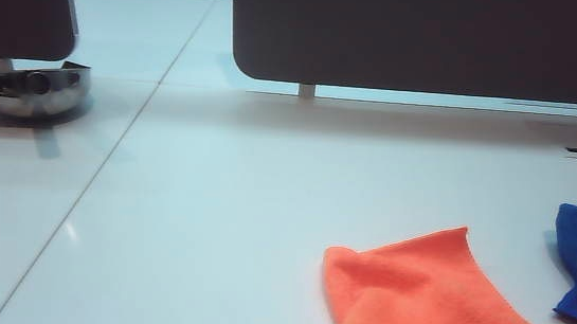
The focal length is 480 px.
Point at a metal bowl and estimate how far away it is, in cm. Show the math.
Position in the image: (21, 93)
Opposite edges: (27, 70), (30, 116)
Span in pixels = √((30 − 27)² + (116 − 70)²) = 46 px
Real span ≈ 4.7 cm
Distance from the camera = focal length × real span / span in pixels = 480 × 4.7 / 46 = 49.0 cm
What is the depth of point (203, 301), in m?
0.318
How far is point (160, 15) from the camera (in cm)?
103.6
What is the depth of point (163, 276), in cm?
33.4
